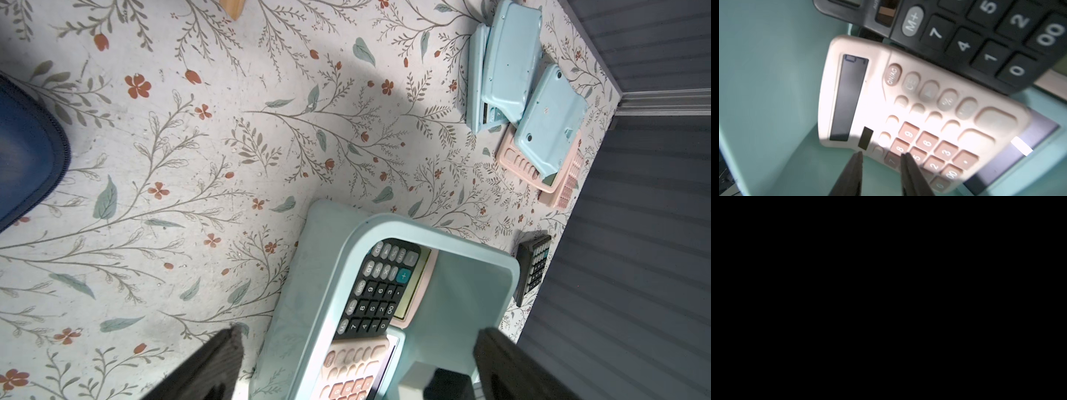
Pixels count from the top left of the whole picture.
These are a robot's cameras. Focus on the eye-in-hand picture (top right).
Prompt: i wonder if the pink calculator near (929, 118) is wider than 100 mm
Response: Yep

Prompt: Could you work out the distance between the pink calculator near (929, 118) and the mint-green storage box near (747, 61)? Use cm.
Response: 11.9 cm

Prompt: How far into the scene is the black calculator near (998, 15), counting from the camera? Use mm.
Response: 76 mm

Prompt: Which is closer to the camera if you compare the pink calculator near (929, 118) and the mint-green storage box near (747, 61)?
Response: The mint-green storage box

